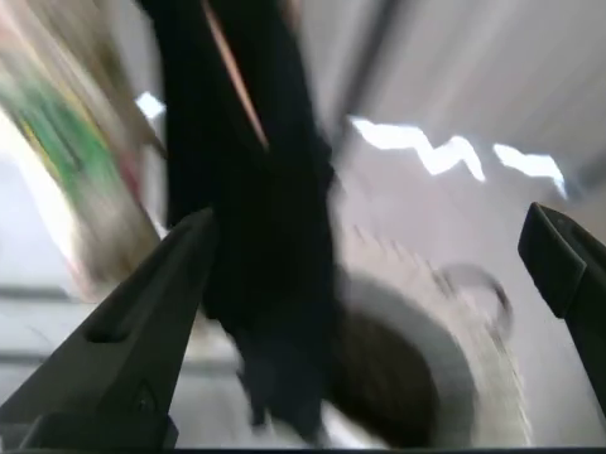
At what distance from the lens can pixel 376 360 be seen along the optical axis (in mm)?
1000

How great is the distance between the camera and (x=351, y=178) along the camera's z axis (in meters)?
1.392

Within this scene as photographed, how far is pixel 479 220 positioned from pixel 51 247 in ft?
4.307

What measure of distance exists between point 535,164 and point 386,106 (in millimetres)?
700

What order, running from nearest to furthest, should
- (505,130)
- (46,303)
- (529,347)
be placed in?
1. (46,303)
2. (529,347)
3. (505,130)

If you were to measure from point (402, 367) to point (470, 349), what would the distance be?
0.227 metres

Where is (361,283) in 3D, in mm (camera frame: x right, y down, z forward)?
(134, 125, 918)

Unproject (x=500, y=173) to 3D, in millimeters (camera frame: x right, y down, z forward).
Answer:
(775, -212, 1539)

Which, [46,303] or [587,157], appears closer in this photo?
[46,303]

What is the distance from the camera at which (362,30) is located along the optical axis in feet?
3.658

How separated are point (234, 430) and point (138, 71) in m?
1.020

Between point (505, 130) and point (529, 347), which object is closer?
point (529, 347)

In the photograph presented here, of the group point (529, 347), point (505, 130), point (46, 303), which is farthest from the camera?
point (505, 130)

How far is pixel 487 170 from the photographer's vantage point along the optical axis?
1.531m

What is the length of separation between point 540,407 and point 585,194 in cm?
70.7

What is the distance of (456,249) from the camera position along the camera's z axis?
4.413 ft

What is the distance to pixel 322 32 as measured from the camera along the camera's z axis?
1107 mm

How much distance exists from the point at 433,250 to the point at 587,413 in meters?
0.667

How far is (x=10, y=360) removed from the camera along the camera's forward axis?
3.162ft

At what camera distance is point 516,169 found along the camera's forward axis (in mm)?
1564

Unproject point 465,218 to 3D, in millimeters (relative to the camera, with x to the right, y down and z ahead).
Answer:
(576, -31, 1406)

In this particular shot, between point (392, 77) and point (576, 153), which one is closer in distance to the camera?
point (392, 77)

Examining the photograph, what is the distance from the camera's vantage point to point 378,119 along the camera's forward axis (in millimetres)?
1469
